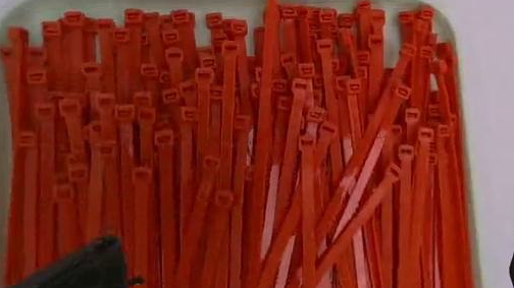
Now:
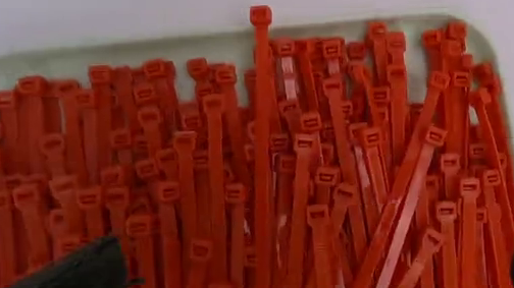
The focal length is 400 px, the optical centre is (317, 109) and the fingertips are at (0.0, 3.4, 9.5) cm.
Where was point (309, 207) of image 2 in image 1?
[300, 137]
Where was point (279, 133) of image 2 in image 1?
[280, 79]
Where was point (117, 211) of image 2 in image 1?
[146, 126]
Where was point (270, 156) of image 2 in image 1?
[271, 96]
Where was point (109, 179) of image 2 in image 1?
[140, 101]
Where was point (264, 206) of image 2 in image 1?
[264, 134]
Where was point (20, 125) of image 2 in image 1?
[64, 52]
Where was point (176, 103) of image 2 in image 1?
[195, 47]
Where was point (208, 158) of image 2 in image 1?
[222, 91]
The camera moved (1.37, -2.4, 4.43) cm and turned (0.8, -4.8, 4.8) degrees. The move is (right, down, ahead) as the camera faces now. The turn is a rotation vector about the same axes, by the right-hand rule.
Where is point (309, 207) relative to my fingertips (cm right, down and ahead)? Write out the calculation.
Match in image 1: (300, 137)
Lens distortion: small
Without the rotation = (300, 137) rotated by (-0.8, 4.8, -4.8) degrees = (336, 143)
Disparity in y = 143 - 207 = -64 px
Pixels from centre = 143 - 109 = 34 px
Depth = (focal length * move down - pixels from centre * move ahead) / disparity = (400 * (-2.4) - 34 * 4.43) / (-64) = (-960 - 150.62) / (-64) = -1110.62 / (-64) = 17.4 cm
Right of the camera = (x - centre x) * depth / focal length = (309 - 317) * 17.4 / 400 = -0.3 cm
Down from the camera = (y - centre y) * depth / focal length = (207 - 109) * 17.4 / 400 = 4.3 cm
Offset = (right, down, depth) - fingertips = (-0.3, 4.3, 17.4) - (0.0, 3.4, 9.5) = (-0.3, 0.9, 7.9) cm
Between the fingers? no
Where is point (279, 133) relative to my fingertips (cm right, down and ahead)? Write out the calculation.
Match in image 1: (280, 79)
Lens distortion: small
Without the rotation = (280, 79) rotated by (-0.8, 4.8, -4.8) degrees = (311, 87)
Disparity in y = 87 - 133 = -46 px
Pixels from centre = 87 - 109 = -22 px
Depth = (focal length * move down - pixels from centre * move ahead) / disparity = (400 * (-2.4) - (-22) * 4.43) / (-46) = (-960 - (-97.46)) / (-46) = -862.54 / (-46) = 18.8 cm
Right of the camera = (x - centre x) * depth / focal length = (279 - 317) * 18.8 / 400 = -1.8 cm
Down from the camera = (y - centre y) * depth / focal length = (133 - 109) * 18.8 / 400 = 1.1 cm
Offset = (right, down, depth) - fingertips = (-1.8, 1.1, 18.8) - (0.0, 3.4, 9.5) = (-1.8, -2.3, 9.3) cm
Between the fingers? no
